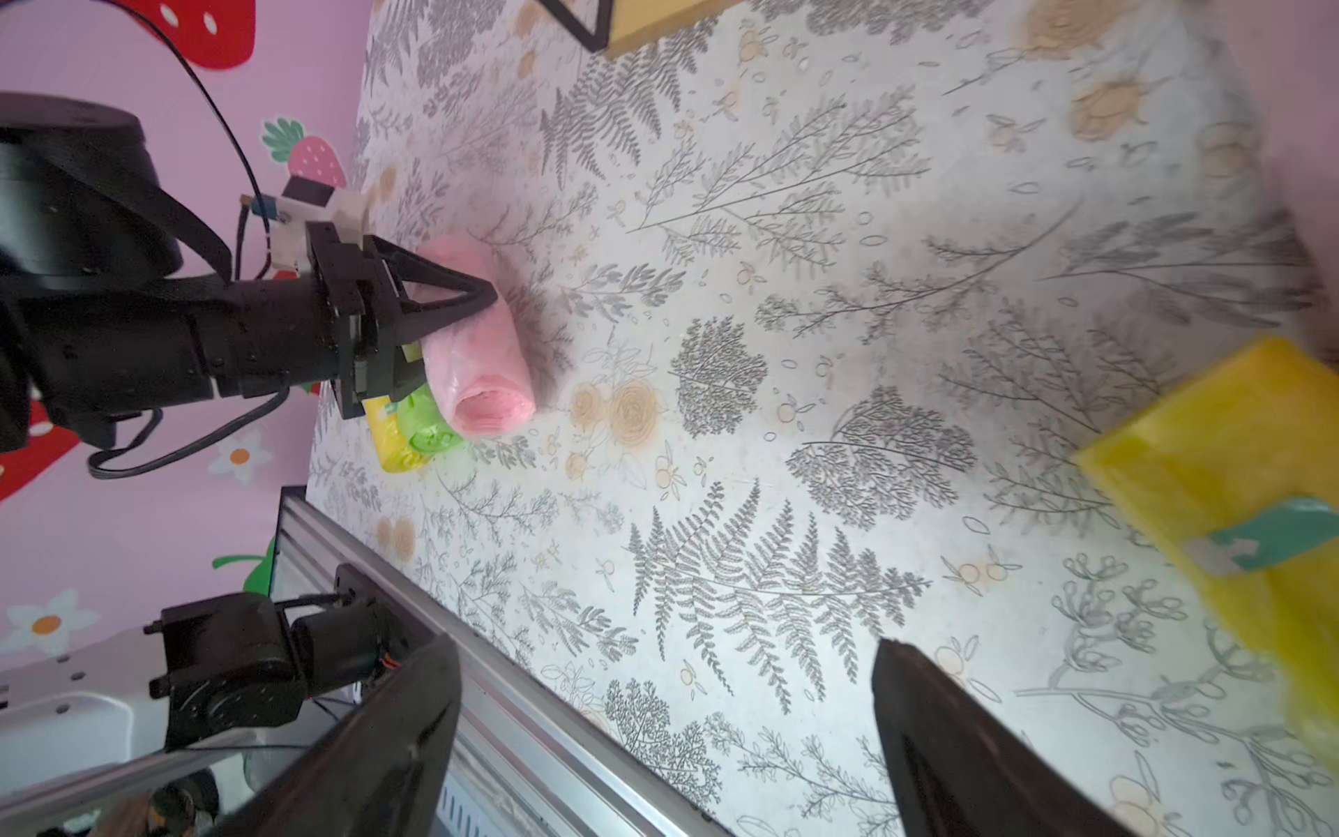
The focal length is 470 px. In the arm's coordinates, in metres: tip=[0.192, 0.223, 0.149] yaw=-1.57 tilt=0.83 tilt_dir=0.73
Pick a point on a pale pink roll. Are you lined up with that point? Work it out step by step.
Pale pink roll: pixel (476, 370)
Going straight down, the gripper lands at: (853, 566)
Offset right in the image ≈ -0.203 m
Offset up in the image ≈ 0.096 m
Image right, in the arm's axes = (cos(yaw), sin(yaw)) = (cos(-1.57), sin(-1.57)) = (0.001, -1.000)
Image up, in the arm's axes = (-sin(yaw), cos(yaw)) = (1.000, 0.001)
Move = offset right · image right + offset up · image up = -0.203 · (0.001, -1.000) + 0.096 · (1.000, 0.001) = (0.096, 0.203) m
New position = tip + move = (0.192, 0.223) + (0.096, 0.203) = (0.288, 0.426) m
Length of the move = √(0.096² + 0.203²) = 0.225 m
Lined up (within 0.02 m)? 0.225 ≥ 0.02, so no
